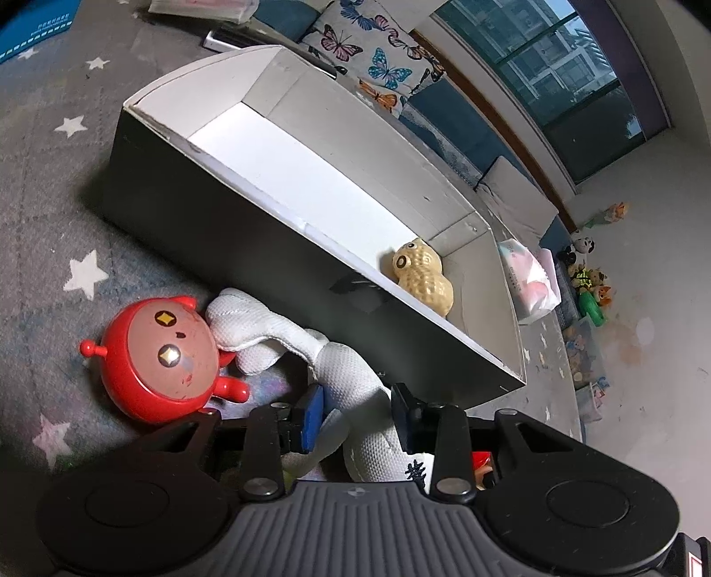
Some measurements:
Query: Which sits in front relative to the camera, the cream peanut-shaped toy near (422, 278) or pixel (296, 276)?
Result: Pixel (296, 276)
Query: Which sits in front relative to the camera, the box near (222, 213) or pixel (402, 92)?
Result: The box near (222, 213)
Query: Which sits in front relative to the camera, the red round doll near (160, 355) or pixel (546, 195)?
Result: The red round doll near (160, 355)
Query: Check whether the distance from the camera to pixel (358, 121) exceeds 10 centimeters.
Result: Yes
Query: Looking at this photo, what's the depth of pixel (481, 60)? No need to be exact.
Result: About 175 centimeters
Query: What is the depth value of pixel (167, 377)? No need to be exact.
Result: About 9 centimeters
